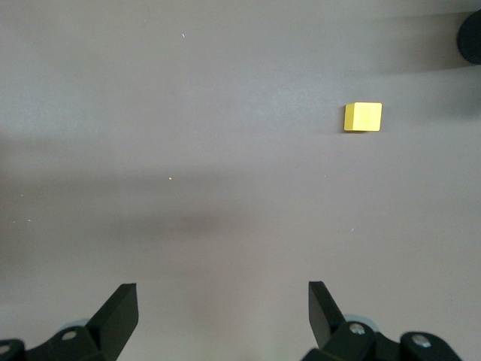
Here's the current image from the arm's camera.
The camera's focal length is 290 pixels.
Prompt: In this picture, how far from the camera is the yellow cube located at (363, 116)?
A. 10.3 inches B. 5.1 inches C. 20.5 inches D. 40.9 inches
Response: C. 20.5 inches

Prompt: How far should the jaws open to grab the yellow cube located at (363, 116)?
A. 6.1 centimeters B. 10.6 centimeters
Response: A. 6.1 centimeters

